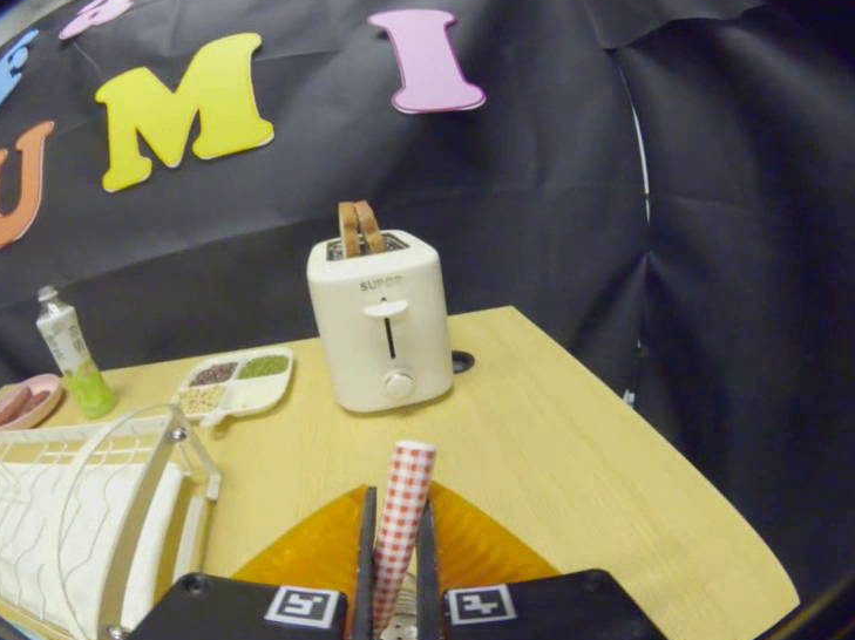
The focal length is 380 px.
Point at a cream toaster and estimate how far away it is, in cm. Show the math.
Pixel: (379, 290)
Edges: (319, 331), (446, 309)
Size in the image = √((446 − 319)² + (331 − 309)²) = 129 px
Actual size ≈ 11.4 cm
Depth = focal length × actual size / size in the image = 380 × 11.4 / 129 = 33.6 cm
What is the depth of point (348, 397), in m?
0.356
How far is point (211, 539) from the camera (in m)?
0.227
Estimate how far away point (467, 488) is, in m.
0.261
